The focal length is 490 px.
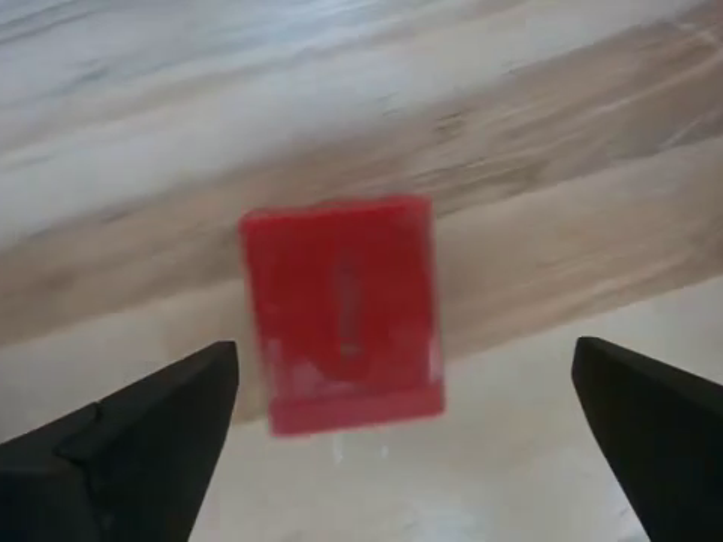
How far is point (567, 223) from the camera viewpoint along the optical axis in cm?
15.1

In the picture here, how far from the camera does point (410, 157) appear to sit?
0.143m

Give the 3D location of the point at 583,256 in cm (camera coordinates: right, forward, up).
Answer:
(7.1, 15.4, 0.5)

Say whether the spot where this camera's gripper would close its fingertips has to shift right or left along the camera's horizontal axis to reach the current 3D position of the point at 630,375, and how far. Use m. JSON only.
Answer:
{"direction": "right", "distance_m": 0.037}

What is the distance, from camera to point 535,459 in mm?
170

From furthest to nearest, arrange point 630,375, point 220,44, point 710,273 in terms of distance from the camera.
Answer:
point 710,273, point 220,44, point 630,375

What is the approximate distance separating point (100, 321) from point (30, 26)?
0.082 meters

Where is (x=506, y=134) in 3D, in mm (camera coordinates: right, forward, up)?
(43, 144, 40)

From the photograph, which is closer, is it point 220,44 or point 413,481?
point 220,44

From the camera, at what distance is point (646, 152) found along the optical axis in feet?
0.479

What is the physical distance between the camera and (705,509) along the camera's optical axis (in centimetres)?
7.0

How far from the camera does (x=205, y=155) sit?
139 mm

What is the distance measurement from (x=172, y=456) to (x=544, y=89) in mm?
134

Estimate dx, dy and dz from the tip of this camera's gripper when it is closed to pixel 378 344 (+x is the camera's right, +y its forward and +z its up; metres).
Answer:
(-0.007, 0.018, 0.001)

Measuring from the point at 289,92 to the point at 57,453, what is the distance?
107mm

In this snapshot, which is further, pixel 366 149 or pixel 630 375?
pixel 366 149

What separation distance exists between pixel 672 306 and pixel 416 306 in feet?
0.309

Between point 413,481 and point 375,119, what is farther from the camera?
point 413,481

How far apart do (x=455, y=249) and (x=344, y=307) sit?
0.045 meters

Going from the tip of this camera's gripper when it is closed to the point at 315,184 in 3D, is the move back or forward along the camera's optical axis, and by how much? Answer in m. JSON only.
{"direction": "forward", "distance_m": 0.033}

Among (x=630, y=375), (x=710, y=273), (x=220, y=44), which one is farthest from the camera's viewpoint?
(x=710, y=273)

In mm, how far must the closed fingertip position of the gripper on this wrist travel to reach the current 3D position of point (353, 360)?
23

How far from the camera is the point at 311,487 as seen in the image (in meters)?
0.165

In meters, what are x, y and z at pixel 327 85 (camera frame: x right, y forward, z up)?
(-0.009, 0.137, 0.052)

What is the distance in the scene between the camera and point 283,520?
0.167 meters

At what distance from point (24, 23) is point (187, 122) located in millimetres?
47

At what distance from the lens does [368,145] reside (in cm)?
14.1
